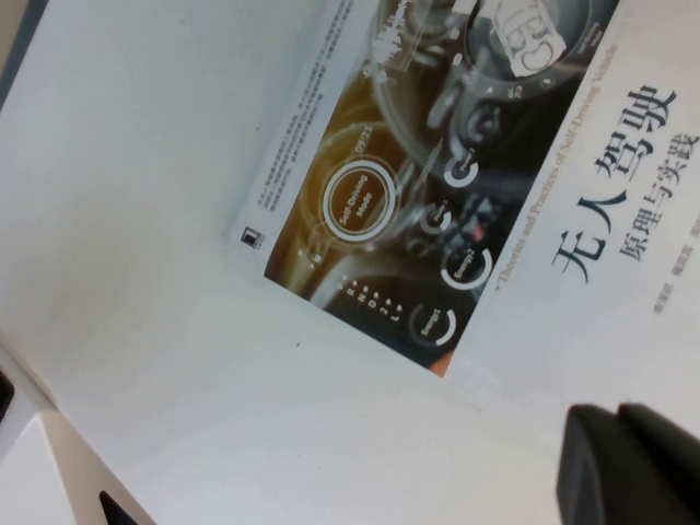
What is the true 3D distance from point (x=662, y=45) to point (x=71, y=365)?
about 36.6 centimetres

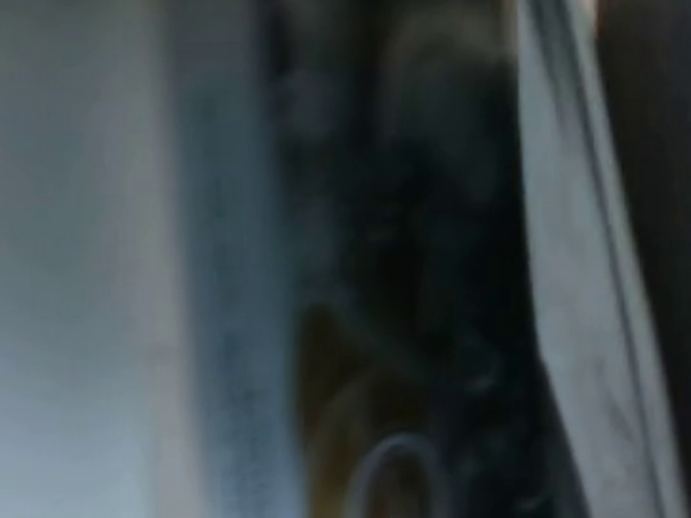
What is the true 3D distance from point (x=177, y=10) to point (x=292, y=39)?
about 3.5 centimetres

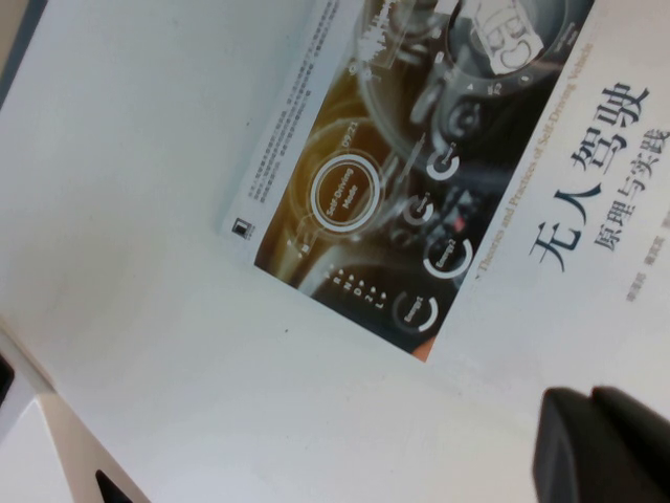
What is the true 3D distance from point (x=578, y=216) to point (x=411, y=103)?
about 9.3 centimetres

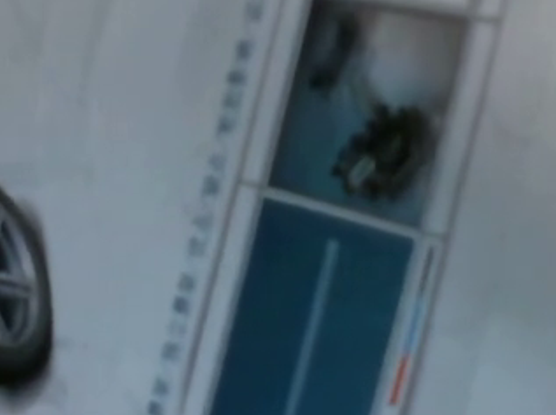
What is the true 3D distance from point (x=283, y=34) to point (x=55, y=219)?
about 4.9 centimetres

